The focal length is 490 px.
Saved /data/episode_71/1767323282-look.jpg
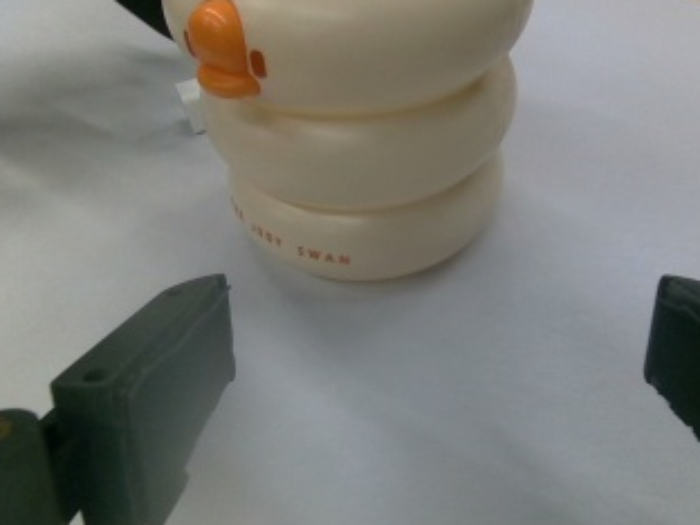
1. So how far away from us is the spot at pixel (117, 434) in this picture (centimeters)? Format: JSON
{"estimate_cm": 6.4}
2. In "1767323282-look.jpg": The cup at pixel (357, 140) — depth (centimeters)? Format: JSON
{"estimate_cm": 12.5}
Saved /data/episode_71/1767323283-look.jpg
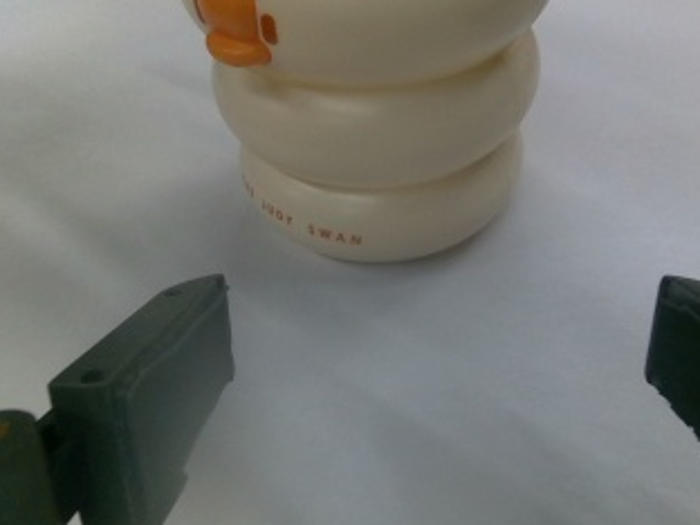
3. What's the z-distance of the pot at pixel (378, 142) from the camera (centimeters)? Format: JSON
{"estimate_cm": 12.3}
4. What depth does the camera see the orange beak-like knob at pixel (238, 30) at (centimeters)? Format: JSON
{"estimate_cm": 10.8}
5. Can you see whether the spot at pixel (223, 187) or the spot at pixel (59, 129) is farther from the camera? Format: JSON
{"estimate": "spot at pixel (59, 129)"}
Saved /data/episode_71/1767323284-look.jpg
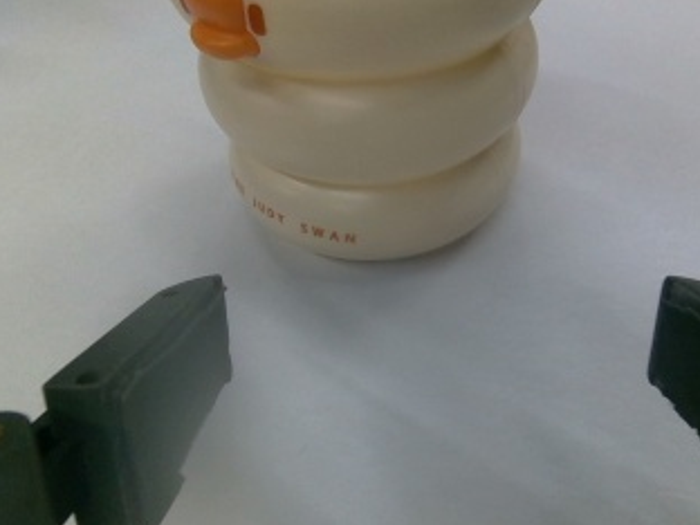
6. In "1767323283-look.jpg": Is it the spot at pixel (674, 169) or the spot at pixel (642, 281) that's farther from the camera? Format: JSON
{"estimate": "spot at pixel (674, 169)"}
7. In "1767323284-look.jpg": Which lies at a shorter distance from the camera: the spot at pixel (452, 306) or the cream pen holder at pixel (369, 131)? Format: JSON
{"estimate": "cream pen holder at pixel (369, 131)"}
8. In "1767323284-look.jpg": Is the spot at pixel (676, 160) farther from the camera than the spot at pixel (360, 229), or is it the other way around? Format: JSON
{"estimate": "spot at pixel (676, 160)"}
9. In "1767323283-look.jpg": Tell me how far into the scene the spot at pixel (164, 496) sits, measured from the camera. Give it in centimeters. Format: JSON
{"estimate_cm": 7.1}
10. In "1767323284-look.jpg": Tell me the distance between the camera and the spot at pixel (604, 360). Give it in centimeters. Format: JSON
{"estimate_cm": 13.1}
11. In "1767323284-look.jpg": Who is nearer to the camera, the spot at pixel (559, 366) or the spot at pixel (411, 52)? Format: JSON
{"estimate": "spot at pixel (411, 52)"}
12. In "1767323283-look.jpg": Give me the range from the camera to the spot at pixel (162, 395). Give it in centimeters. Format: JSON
{"estimate_cm": 7.1}
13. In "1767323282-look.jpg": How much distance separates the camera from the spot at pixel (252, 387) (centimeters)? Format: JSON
{"estimate_cm": 14.9}
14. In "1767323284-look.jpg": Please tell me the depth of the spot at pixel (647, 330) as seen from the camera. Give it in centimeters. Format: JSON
{"estimate_cm": 13.5}
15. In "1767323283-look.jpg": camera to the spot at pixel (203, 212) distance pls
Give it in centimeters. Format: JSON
{"estimate_cm": 19.4}
